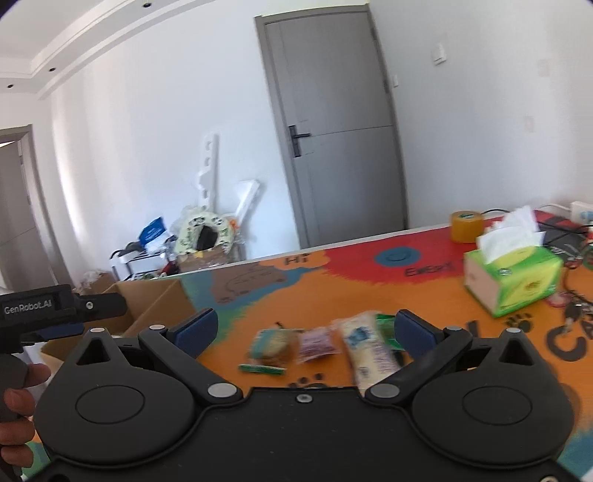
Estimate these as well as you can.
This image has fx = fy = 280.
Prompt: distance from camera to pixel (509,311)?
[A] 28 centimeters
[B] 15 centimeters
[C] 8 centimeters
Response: [A]

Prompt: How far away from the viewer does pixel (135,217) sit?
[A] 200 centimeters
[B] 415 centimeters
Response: [A]

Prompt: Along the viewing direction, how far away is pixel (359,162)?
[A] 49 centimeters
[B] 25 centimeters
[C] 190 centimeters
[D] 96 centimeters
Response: [C]

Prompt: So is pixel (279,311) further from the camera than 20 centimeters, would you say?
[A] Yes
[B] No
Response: [A]

